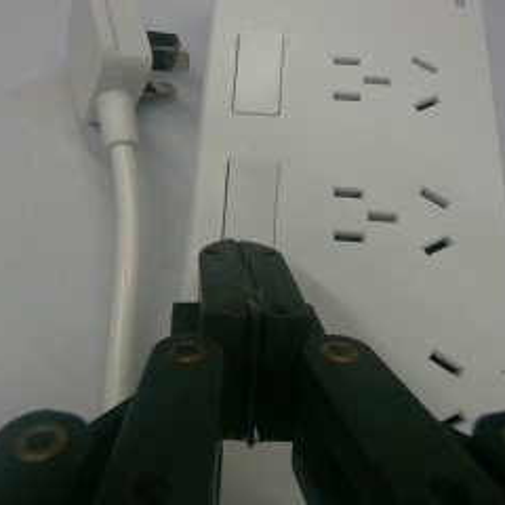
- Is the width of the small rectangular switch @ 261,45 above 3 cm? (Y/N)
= N
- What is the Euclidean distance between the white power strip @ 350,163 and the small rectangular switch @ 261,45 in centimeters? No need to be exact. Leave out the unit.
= 5
